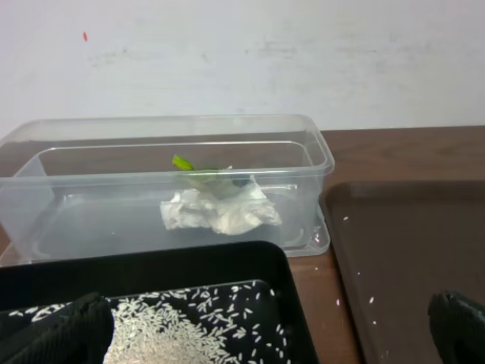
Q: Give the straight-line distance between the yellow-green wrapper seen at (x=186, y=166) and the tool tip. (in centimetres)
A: 22.9 cm
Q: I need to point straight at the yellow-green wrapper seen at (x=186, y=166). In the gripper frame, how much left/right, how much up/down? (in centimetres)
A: 7.4 cm to the left; 4.3 cm down
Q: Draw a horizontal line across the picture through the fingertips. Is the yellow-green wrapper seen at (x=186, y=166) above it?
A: yes
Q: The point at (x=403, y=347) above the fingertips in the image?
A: no
